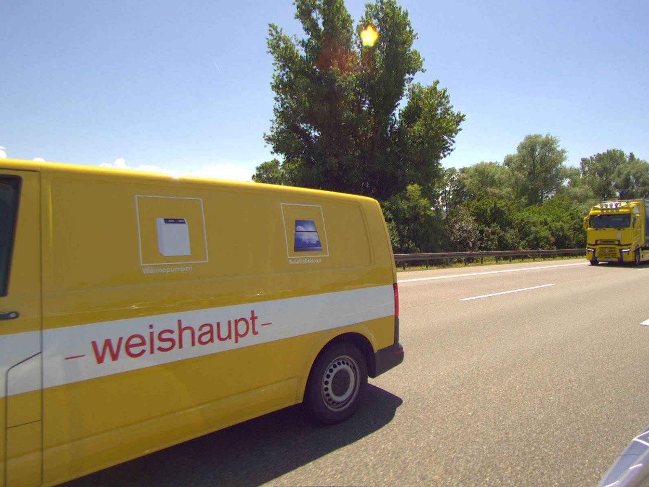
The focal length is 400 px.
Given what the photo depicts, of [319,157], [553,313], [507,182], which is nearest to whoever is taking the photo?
[553,313]

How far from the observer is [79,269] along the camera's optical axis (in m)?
2.30

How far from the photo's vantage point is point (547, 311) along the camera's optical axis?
27.2 ft

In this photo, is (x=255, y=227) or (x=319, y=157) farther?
(x=319, y=157)

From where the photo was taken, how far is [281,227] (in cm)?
303

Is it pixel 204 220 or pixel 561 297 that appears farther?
pixel 561 297

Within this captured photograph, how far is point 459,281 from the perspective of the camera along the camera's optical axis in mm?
14053

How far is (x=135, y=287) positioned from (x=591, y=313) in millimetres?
8849

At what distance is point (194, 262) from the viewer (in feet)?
8.29

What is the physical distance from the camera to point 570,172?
183 feet

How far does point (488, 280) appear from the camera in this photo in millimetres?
14735

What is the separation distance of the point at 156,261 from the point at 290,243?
0.98 meters

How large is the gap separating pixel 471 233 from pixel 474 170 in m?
33.9

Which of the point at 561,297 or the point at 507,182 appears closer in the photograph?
the point at 561,297

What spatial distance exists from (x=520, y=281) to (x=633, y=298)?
13.1 ft

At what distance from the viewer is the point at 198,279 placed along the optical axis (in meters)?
2.52

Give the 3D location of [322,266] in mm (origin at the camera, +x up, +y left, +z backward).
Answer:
(-172, 20, -3233)

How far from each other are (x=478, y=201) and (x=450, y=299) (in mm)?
26651

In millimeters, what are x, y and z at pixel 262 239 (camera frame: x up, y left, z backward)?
(26, 451, -2929)

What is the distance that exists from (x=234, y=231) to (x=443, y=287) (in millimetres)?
10760

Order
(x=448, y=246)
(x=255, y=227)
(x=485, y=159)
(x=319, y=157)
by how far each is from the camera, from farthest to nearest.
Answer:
(x=485, y=159), (x=319, y=157), (x=448, y=246), (x=255, y=227)

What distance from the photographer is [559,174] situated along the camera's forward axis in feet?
188

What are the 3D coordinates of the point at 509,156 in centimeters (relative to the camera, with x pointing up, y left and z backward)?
(1207, -2682, -5829)
